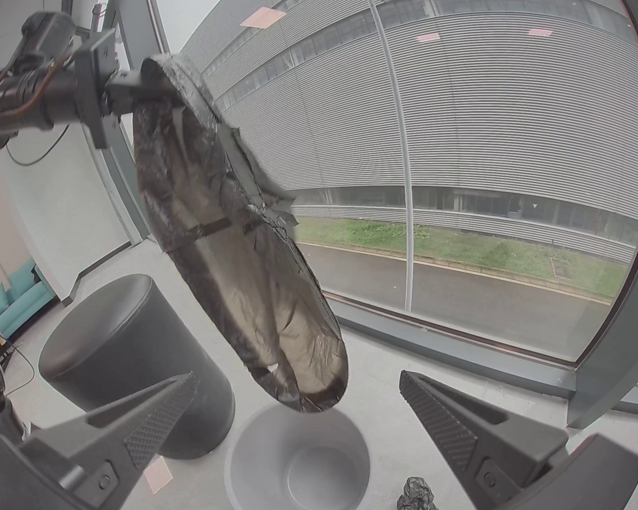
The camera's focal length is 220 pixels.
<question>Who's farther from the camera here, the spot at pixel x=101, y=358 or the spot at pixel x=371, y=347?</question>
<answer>the spot at pixel x=371, y=347</answer>
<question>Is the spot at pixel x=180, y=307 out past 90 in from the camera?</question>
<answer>nope</answer>
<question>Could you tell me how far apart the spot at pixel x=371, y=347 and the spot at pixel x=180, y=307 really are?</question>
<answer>about 37.1 in</answer>
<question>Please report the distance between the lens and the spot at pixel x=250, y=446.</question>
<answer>about 10.7 in</answer>
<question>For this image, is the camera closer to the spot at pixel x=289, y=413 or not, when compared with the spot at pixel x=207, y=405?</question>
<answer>yep</answer>
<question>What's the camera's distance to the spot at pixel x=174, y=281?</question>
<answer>about 48.4 in</answer>
